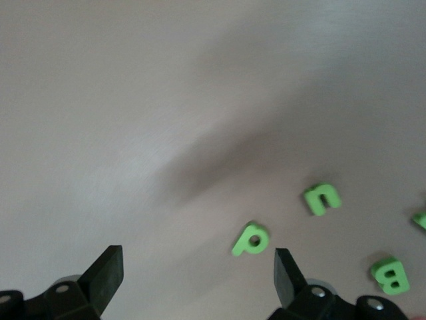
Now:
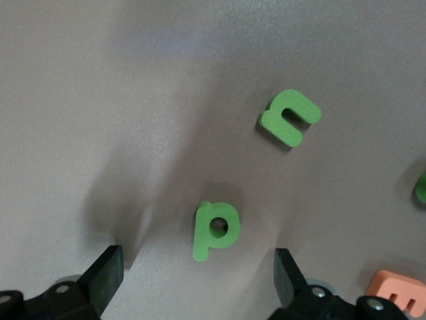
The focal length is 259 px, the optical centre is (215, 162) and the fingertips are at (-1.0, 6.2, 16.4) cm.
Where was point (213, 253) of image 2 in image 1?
[245, 254]
